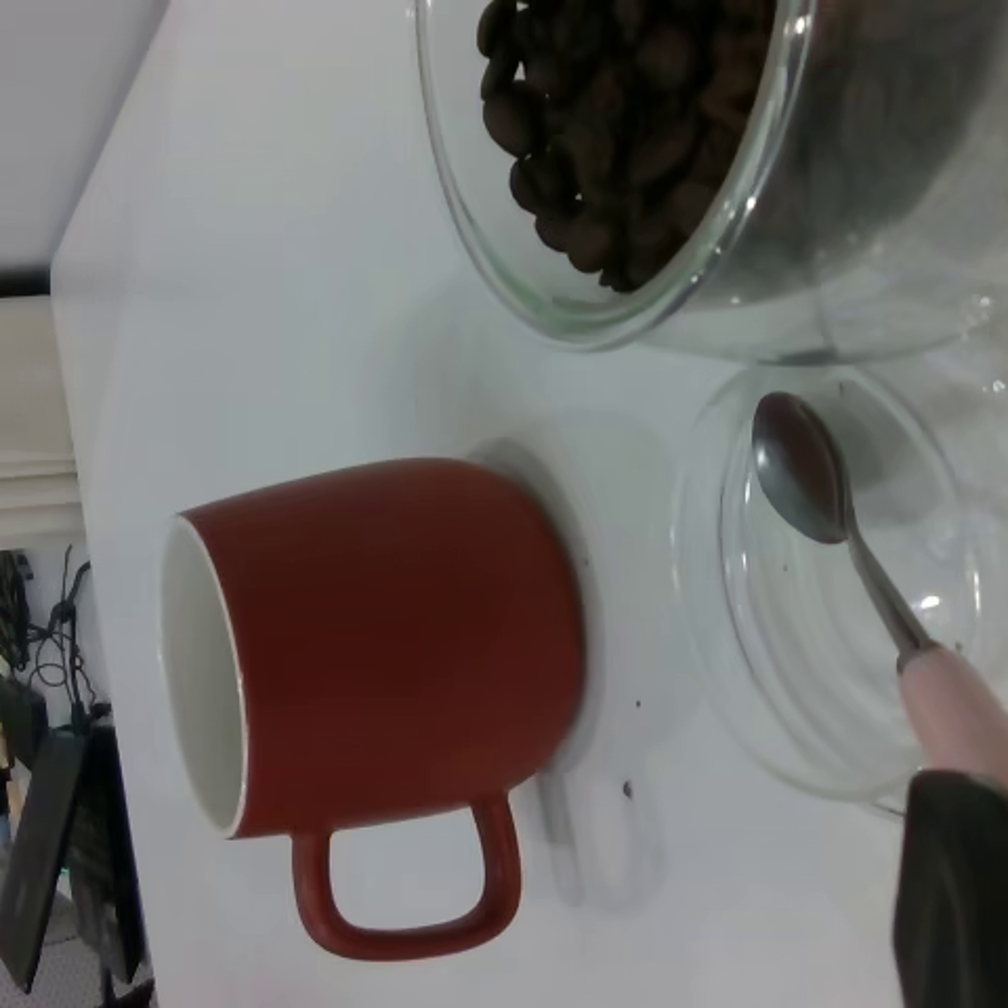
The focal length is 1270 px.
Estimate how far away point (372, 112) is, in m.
0.39
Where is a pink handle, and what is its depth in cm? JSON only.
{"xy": [964, 729], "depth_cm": 13.3}
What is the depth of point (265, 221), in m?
0.49
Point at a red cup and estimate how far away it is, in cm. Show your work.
Position in the image: (372, 639)
Endpoints: (342, 470), (428, 954)
Size in pixels = √((428 − 342)² + (954 − 470)²) = 492 px
True size ≈ 12.0 cm
Distance = focal length × true size ÷ size in pixels = 1270 × 12.0 ÷ 492 = 31.0 cm
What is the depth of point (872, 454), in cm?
22.4
